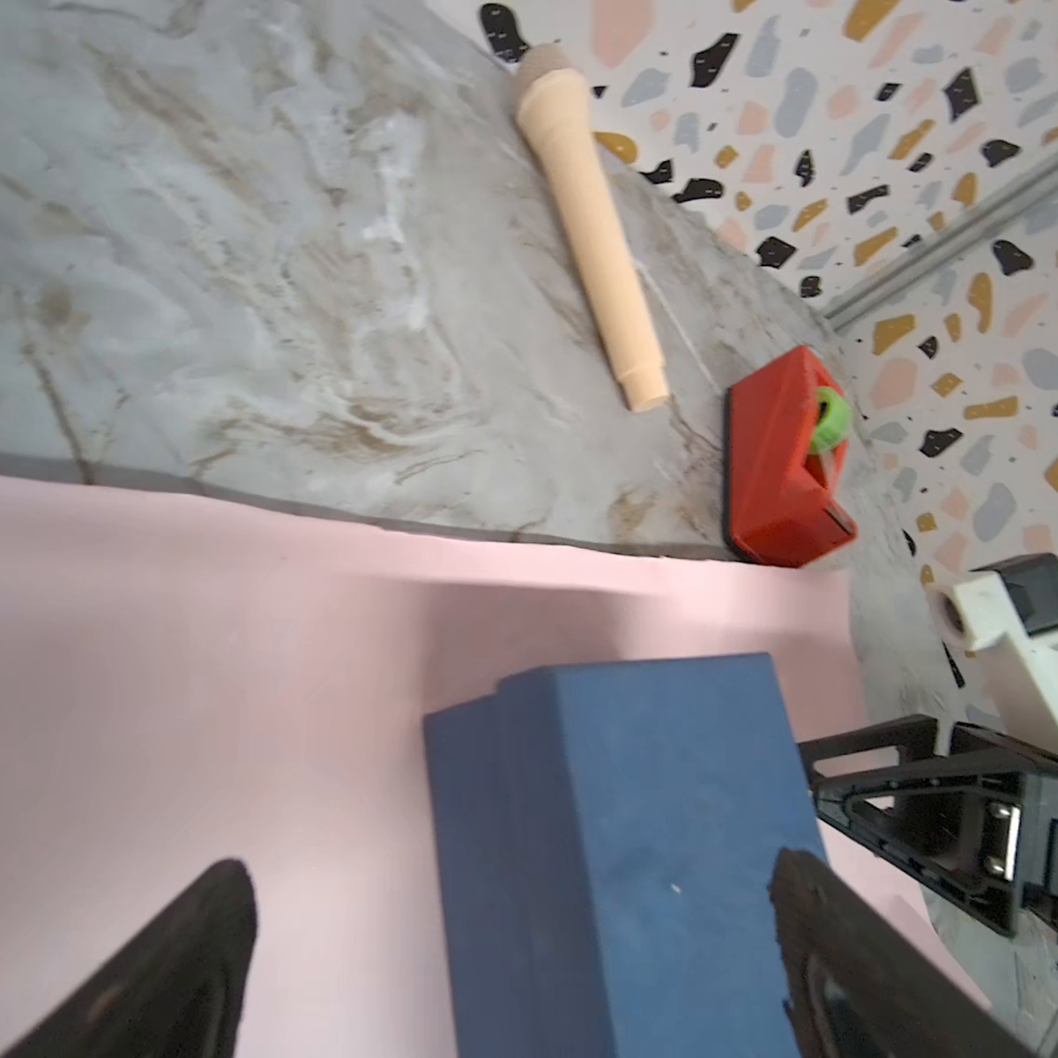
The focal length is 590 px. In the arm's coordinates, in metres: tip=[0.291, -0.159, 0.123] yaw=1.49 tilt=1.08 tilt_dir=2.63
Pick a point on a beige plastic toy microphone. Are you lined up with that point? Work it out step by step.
Beige plastic toy microphone: at (554, 93)
Going straight down, the gripper lands at: (265, 894)
Offset right in the picture ≈ 0.089 m
Offset up in the picture ≈ 0.420 m
Picture right, in the arm's axes = (cos(yaw), sin(yaw)) = (cos(1.49), sin(1.49)) = (0.081, 0.997)
Picture up, in the arm's axes = (-sin(yaw), cos(yaw)) = (-0.997, 0.081)
Move = offset right × picture right + offset up × picture up = 0.089 × (0.081, 0.997) + 0.420 × (-0.997, 0.081) = (-0.412, 0.123) m
New position = tip + move = (0.291, -0.159) + (-0.412, 0.123) = (-0.121, -0.036) m
Length of the move = √((-0.412)² + 0.123²) = 0.430 m
Lined up (within 0.02 m)? 0.430 ≥ 0.02, so no
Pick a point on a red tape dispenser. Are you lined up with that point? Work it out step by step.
Red tape dispenser: at (788, 409)
Going straight down, the gripper lands at: (265, 894)
Offset right in the picture ≈ 0.294 m
Offset up in the picture ≈ 0.279 m
Picture right, in the arm's axes = (cos(yaw), sin(yaw)) = (cos(1.49), sin(1.49)) = (0.081, 0.997)
Picture up, in the arm's axes = (-sin(yaw), cos(yaw)) = (-0.997, 0.081)
Move = offset right × picture right + offset up × picture up = 0.294 × (0.081, 0.997) + 0.279 × (-0.997, 0.081) = (-0.254, 0.316) m
New position = tip + move = (0.291, -0.159) + (-0.254, 0.316) = (0.037, 0.157) m
Length of the move = √((-0.254)² + 0.316²) = 0.405 m
Lined up (within 0.02 m)? 0.405 ≥ 0.02, so no
